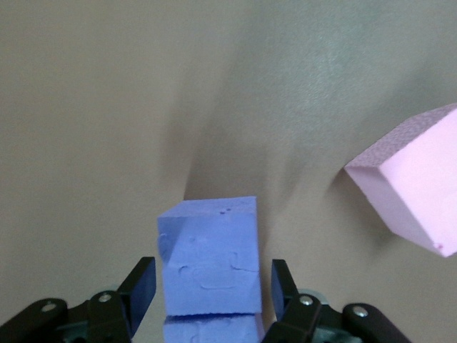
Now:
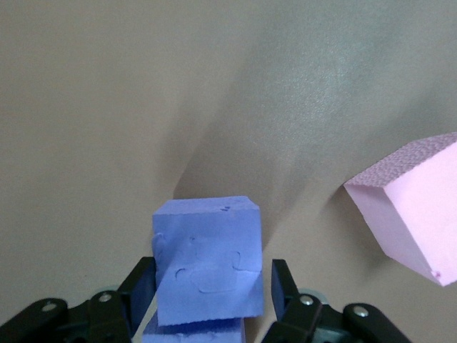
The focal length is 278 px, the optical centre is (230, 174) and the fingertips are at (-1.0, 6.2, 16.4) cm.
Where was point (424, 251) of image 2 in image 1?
[425, 225]
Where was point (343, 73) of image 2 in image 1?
[334, 58]
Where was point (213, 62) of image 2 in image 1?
[205, 61]
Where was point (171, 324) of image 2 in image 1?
[177, 314]
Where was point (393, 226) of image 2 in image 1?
[393, 203]
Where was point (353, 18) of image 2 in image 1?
[339, 1]
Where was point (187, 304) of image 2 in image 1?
[191, 298]
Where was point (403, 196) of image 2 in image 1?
[399, 174]
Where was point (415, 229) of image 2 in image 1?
[414, 205]
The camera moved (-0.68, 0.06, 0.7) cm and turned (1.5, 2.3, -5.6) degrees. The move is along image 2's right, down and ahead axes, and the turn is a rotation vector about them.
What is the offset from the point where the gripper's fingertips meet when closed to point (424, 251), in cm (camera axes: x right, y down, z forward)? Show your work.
Same point in image 1: (425, 225)
Lens distortion: small
Corrected for the turn = (425, 225) rotated by (-1.5, -2.3, 5.6) degrees = (404, 249)
Shift in x = 404 − 424 = -20 px
Pixels from centre = 404 − 230 = 174 px
Depth = (focal length × move right − pixels from centre × move ahead) ÷ shift = (278 × (-0.68) − 174 × 0.7) ÷ (-20) = (-189.04 − 121.8) ÷ (-20) = -310.84 ÷ (-20) = 15.5 cm
Right of the camera = (x − centre x) × depth ÷ focal length = (424 − 230) × 15.5 ÷ 278 = 10.8 cm
Down from the camera = (y − centre y) × depth ÷ focal length = (251 − 174) × 15.5 ÷ 278 = 4.3 cm
Offset = (right, down, depth) − fingertips = (10.8, 4.3, 15.5) − (-1.0, 6.2, 16.4) = (11.8, -1.9, -0.9) cm
Between the fingers? no
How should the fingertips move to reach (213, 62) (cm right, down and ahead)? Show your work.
Same point in image 1: (205, 61)
Lens distortion: small
Corrected for the turn = (205, 61) rotated by (-1.5, -2.3, 5.6) degrees = (205, 67)
Shift in x = 205 − 213 = -8 px, too small to triangulate
Depth ≈ 21.1 cm
Right of the camera = (x − centre x) × depth ÷ focal length = (213 − 230) × 21.1 ÷ 278 = -1.3 cm
Down from the camera = (y − centre y) × depth ÷ focal length = (62 − 174) × 21.1 ÷ 278 = -8.5 cm
Offset = (right, down, depth) − fingertips = (-1.3, -8.5, 21.1) − (-1.0, 6.2, 16.4) = (-0.3, -14.7, 4.7) cm
Between the fingers? no
